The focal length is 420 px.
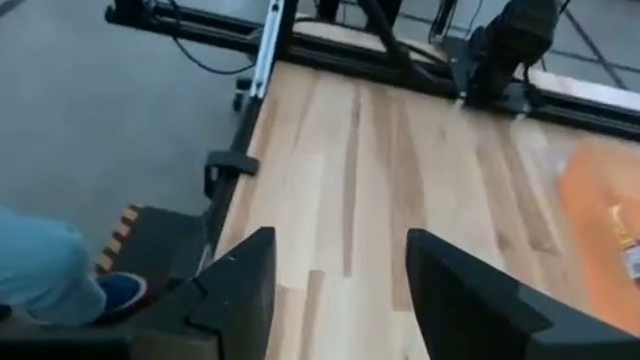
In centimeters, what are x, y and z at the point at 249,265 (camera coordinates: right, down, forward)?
(-1.4, 1.7, 8.1)

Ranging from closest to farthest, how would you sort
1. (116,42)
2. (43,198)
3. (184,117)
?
1. (43,198)
2. (184,117)
3. (116,42)

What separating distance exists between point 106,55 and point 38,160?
0.742m

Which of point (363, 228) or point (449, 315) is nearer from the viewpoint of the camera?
point (449, 315)

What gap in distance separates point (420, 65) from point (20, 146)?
1512 mm

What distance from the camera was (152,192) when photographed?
1.500 m

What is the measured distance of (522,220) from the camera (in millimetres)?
557

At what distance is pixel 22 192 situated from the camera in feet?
4.535

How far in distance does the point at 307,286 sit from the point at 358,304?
0.175 feet

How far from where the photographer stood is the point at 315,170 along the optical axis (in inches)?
21.22

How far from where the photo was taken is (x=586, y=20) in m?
3.769

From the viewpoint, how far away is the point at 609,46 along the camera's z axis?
3486mm

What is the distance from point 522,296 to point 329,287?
371 millimetres

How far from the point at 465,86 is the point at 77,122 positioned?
1541 mm

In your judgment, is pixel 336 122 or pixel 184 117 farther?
pixel 184 117

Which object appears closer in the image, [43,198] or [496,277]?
[496,277]

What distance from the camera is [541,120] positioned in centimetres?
73.7

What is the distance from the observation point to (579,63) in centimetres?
317.9

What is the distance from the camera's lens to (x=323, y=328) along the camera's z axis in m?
0.399

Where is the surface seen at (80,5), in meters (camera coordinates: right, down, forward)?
(-1.329, -0.964, 2.254)

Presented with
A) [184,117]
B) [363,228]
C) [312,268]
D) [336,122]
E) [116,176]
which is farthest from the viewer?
[184,117]

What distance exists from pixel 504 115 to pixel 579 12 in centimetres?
401.8

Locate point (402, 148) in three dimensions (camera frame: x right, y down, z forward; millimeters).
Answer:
(117, -45, 607)
